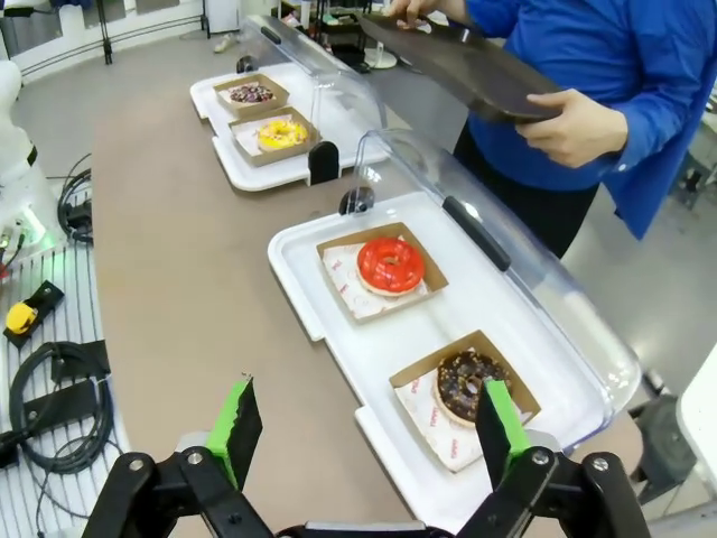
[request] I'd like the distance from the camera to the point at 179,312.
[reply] Seen from the camera, the point at 179,312 lies at a depth of 50.2 cm.
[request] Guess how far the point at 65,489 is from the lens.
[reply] The range from the camera to the point at 65,489 is 43.9 cm.
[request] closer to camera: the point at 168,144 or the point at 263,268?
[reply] Weighing the point at 168,144 against the point at 263,268 for camera distance, the nearer is the point at 263,268.
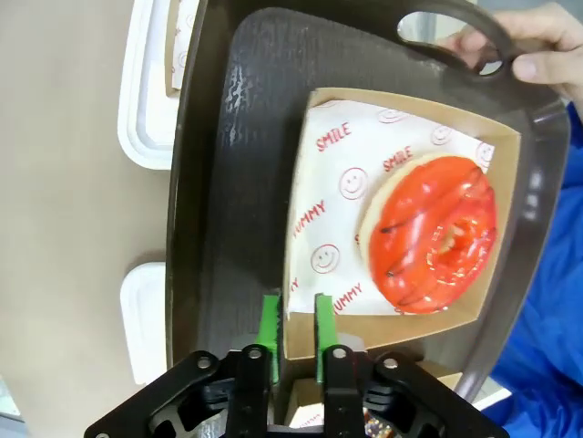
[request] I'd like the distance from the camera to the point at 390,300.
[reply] Seen from the camera, the point at 390,300 lies at a depth of 16.3 cm.
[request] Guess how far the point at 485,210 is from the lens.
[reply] The range from the camera to the point at 485,210 is 15.5 cm.
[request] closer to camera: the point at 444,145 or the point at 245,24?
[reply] Weighing the point at 444,145 against the point at 245,24 for camera distance, the nearer is the point at 245,24.
